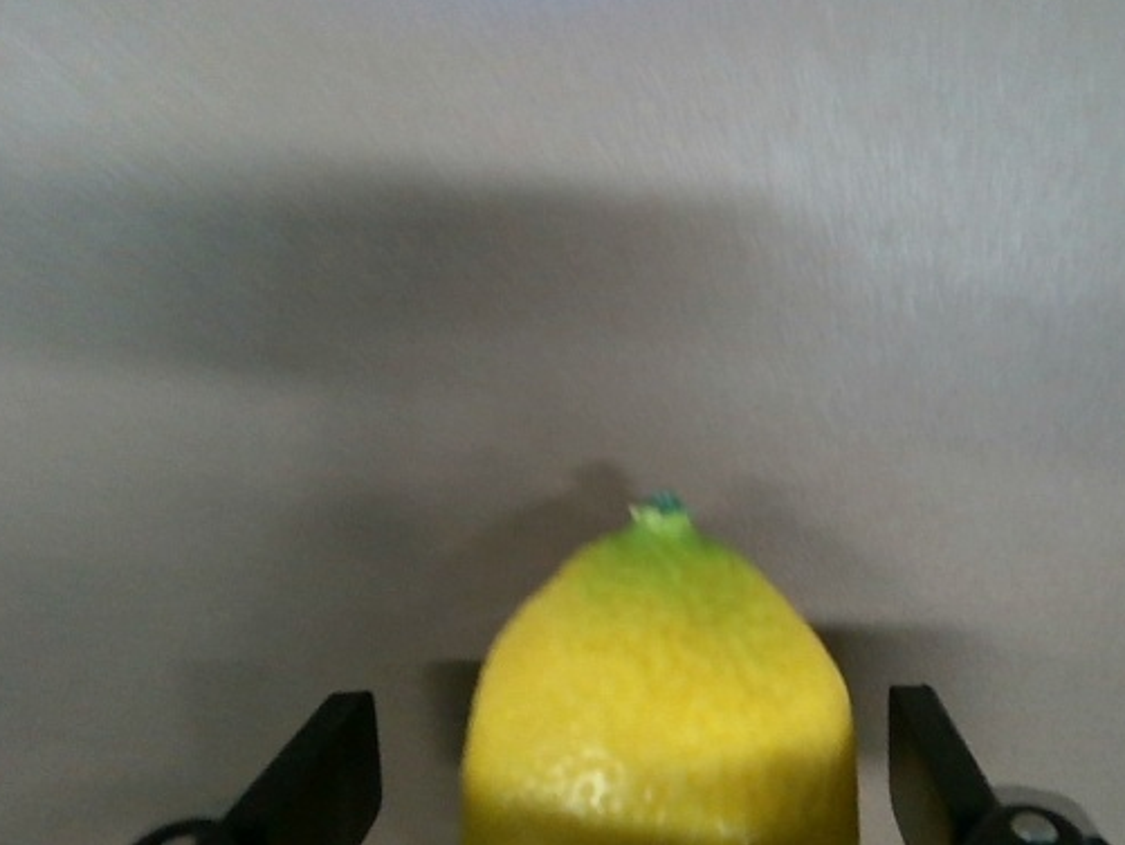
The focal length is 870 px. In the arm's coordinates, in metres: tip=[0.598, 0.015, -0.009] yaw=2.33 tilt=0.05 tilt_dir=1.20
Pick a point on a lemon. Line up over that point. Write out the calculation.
Lemon: pixel (661, 742)
Going straight down, the gripper lands at: (635, 699)
Gap right in the image ≈ 0.005 m
Gap up in the image ≈ 0.024 m (measured in the arm's xy plane; from this camera angle, the point appears below the landing spot)
Image right, in the arm's axes = (cos(yaw), sin(yaw)) = (cos(2.33), sin(2.33)) = (-0.688, 0.725)
Image up, in the arm's axes = (-sin(yaw), cos(yaw)) = (-0.725, -0.688)
Move = gap right · image right + gap up · image up = 0.005 · (-0.688, 0.725) + 0.024 · (-0.725, -0.688) = (-0.021, -0.013) m
Target = tip + move = (0.598, 0.015) + (-0.021, -0.013) = (0.577, 0.002) m
Distance to move = √((-0.021)² + (-0.013)²) = 0.025 m
Lined up before the move (within 0.02 m)? 0.025 ≥ 0.02, so no
